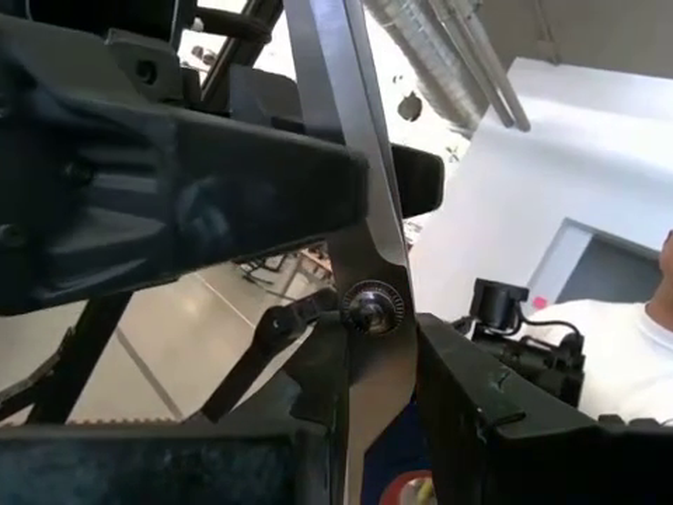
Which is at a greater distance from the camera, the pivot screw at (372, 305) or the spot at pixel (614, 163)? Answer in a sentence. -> The spot at pixel (614, 163) is the farther one.
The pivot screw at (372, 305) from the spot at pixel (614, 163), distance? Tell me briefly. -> About 3.45 metres, straight-line.
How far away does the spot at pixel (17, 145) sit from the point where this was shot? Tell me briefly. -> 0.09 metres.
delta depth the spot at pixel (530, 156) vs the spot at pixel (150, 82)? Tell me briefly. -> 3.14 metres.
